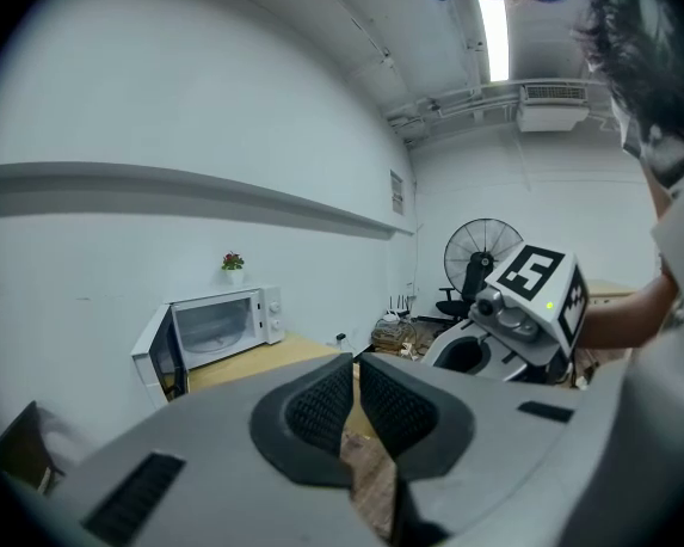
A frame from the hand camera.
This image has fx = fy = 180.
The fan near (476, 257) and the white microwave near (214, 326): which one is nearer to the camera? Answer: The white microwave
